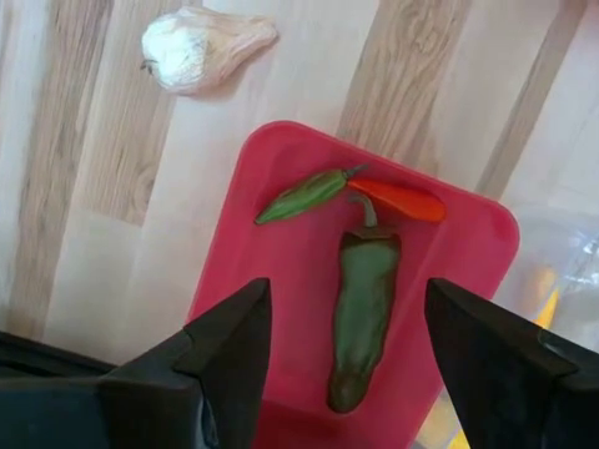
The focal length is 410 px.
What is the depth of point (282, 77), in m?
0.220
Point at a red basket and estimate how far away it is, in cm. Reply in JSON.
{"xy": [282, 237], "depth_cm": 24.0}
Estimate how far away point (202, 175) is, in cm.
23.3
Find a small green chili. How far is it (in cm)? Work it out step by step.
Position in the image: (302, 197)
Opposite edges: (256, 220), (364, 165)
Size in pixels = √((364 - 256)² + (220 - 165)²) = 121 px
Real size ≈ 6.7 cm
Depth = focal length · real size / size in pixels = 410 · 6.7 / 121 = 22.7 cm
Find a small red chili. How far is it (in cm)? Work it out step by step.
Position in the image: (399, 198)
Opposite edges: (348, 187), (446, 212)
Size in pixels = √((446 - 348)² + (212 - 187)²) = 101 px
Real size ≈ 5.7 cm
Depth = focal length · real size / size in pixels = 410 · 5.7 / 101 = 23.1 cm
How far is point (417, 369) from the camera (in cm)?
21.2
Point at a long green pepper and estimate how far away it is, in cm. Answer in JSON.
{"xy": [361, 311], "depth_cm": 21.5}
